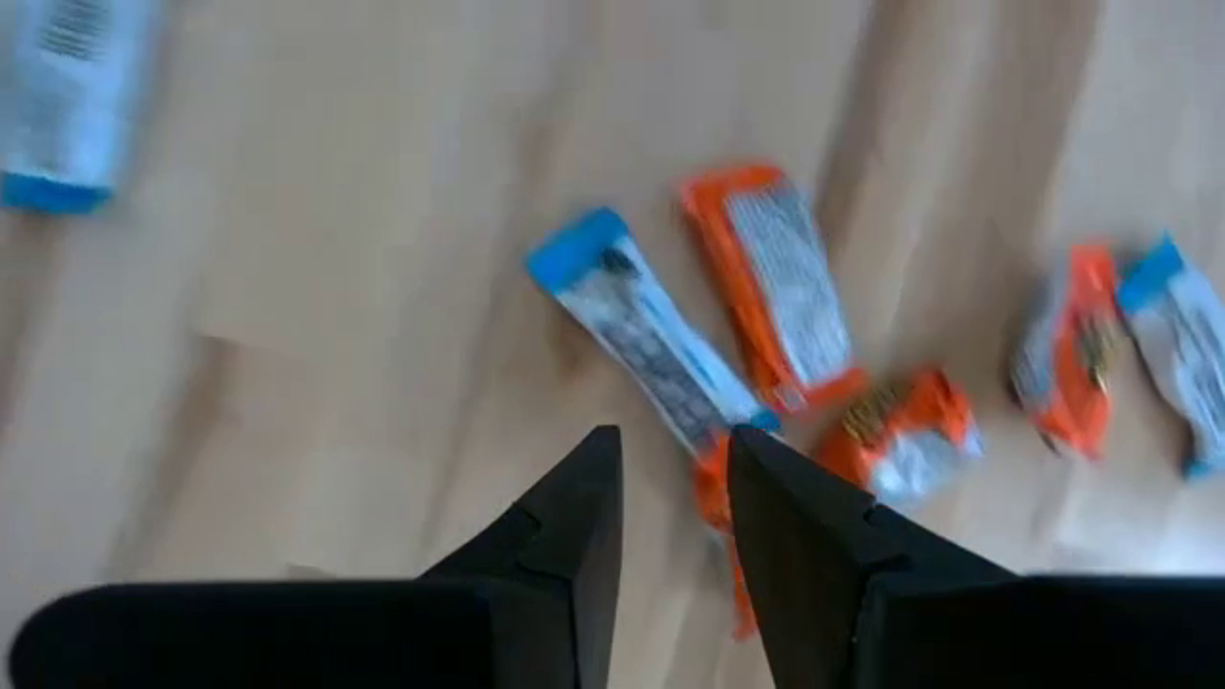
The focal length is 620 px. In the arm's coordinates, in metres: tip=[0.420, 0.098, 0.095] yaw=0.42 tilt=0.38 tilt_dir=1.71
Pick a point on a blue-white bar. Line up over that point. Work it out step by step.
Blue-white bar: at (644, 345)
Where the gripper would land: (623, 401)
Error right in the picture ≈ 0.005 m
Error up in the picture ≈ 0.019 m
Picture right, in the arm's axes = (cos(yaw), sin(yaw)) = (cos(0.42), sin(0.42)) = (0.913, 0.408)
Picture up, in the arm's axes = (-sin(yaw), cos(yaw)) = (-0.408, 0.913)
Move = error right · picture right + error up · picture up = 0.005 · (0.913, 0.408) + 0.019 · (-0.408, 0.913) = (-0.003, 0.019) m
Goal = tip + move = (0.420, 0.098) + (-0.003, 0.019) = (0.417, 0.117) m
Distance to move = √((-0.003)² + 0.019²) = 0.019 m
Lined up to begin with (within 0.02 m)? 0.019 < 0.02, so yes
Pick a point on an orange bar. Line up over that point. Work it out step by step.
Orange bar: at (776, 278)
Where the gripper would land: (623, 401)
Error right in the picture ≈ 0.049 m
Error up in the picture ≈ 0.041 m
Picture right, in the arm's axes = (cos(yaw), sin(yaw)) = (cos(0.42), sin(0.42)) = (0.913, 0.408)
Picture up, in the arm's axes = (-sin(yaw), cos(yaw)) = (-0.408, 0.913)
Move = error right · picture right + error up · picture up = 0.049 · (0.913, 0.408) + 0.041 · (-0.408, 0.913) = (0.028, 0.057) m
Goal = tip + move = (0.420, 0.098) + (0.028, 0.057) = (0.448, 0.155) m
Distance to move = √(0.028² + 0.057²) = 0.064 m
Lined up to begin with (within 0.02 m)? 0.064 ≥ 0.02, so no
